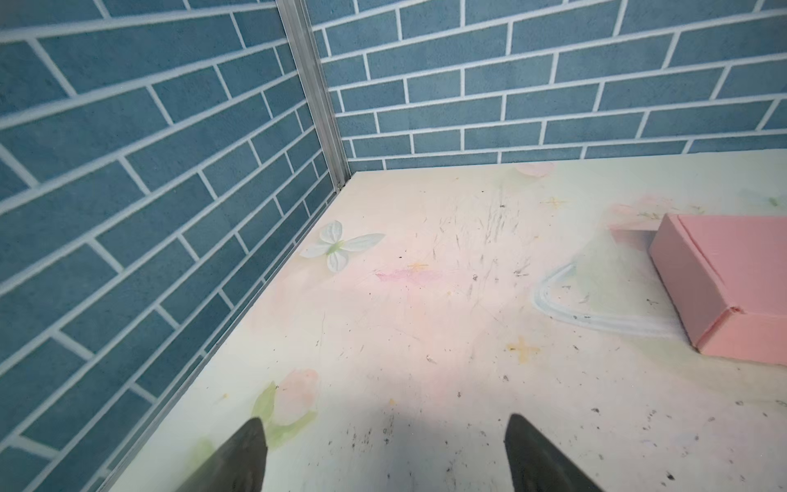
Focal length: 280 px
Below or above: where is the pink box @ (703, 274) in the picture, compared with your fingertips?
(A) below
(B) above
B
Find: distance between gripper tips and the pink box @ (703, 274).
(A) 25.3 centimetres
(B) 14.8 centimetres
A
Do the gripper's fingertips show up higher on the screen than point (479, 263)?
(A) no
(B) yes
A
